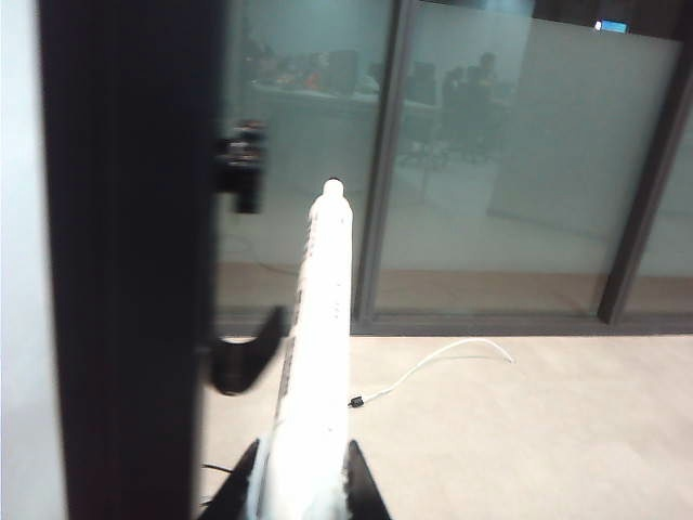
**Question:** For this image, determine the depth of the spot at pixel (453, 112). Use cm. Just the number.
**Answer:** 161

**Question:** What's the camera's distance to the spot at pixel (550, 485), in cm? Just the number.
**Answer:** 130

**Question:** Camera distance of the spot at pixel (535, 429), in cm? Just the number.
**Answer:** 152

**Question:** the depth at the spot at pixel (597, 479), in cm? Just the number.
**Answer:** 135

